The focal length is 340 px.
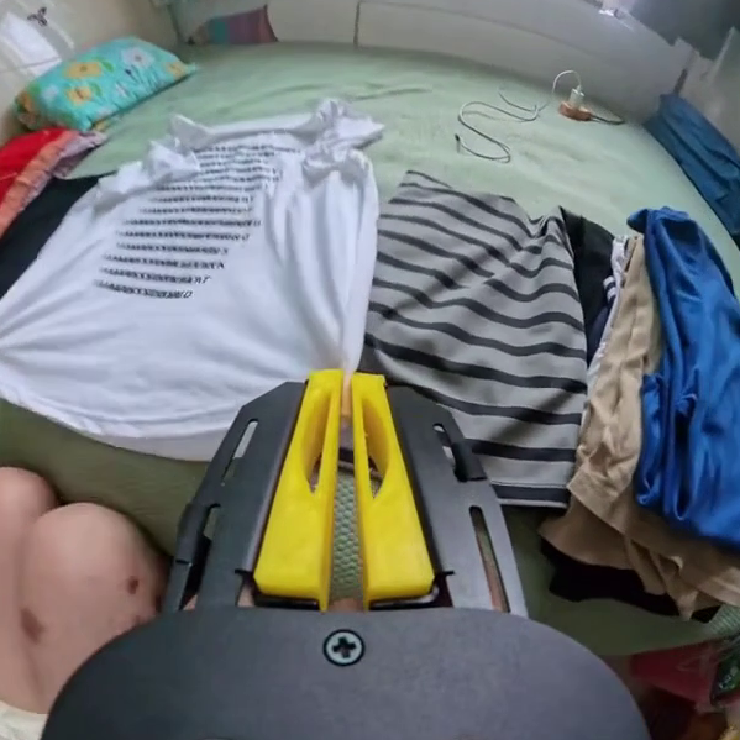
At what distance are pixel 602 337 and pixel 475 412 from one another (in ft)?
0.525

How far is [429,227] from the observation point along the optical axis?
367 millimetres

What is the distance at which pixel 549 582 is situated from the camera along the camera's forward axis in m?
0.239

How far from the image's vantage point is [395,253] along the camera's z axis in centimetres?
35.2

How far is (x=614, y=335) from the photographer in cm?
26.8

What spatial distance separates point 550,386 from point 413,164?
428mm

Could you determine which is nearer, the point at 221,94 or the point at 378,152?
the point at 378,152

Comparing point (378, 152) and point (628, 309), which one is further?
point (378, 152)

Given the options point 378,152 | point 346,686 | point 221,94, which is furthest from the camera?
point 221,94

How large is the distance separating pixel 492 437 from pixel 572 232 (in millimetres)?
283

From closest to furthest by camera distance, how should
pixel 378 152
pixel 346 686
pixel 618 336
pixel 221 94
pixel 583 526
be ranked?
pixel 346 686 < pixel 583 526 < pixel 618 336 < pixel 378 152 < pixel 221 94

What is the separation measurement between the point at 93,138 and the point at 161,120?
0.596 feet

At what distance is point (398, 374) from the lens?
0.287 meters

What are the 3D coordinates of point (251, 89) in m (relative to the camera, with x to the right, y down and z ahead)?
(-0.304, -0.742, 0.705)

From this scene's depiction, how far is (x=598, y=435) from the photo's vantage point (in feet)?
0.713

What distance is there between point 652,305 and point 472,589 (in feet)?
1.000

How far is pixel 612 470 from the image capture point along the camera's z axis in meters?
0.196

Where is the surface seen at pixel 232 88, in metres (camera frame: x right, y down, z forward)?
(-0.367, -0.777, 0.721)

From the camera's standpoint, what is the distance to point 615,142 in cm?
70.9

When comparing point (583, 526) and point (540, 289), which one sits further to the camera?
point (540, 289)

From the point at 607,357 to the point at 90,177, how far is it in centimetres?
89.2

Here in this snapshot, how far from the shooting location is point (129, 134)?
614mm

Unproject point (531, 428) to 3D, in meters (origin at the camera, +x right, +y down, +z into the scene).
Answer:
(0.136, 0.047, 0.268)
